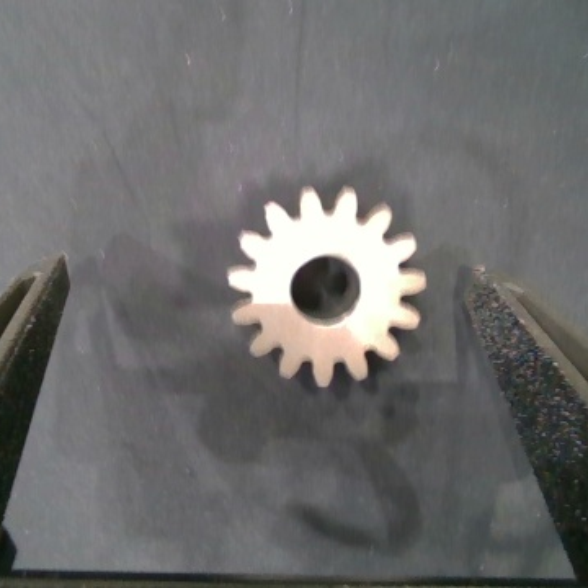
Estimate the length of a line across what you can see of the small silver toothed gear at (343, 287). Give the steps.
True size ≈ 4.1 cm
Endpoints: (234, 287), (423, 287)
Size in the image = 423 - 234 = 189 px
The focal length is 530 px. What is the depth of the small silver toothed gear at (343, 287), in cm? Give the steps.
Depth = focal length * true size / size in the image = 530 * 4.1 / 189 = 11.5 cm
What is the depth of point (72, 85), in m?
0.139
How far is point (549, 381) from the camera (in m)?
0.091
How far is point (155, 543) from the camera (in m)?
0.154
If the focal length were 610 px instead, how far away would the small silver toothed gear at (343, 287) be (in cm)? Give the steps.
Depth = focal length * true size / size in the image = 610 * 4.1 / 189 = 13.2 cm
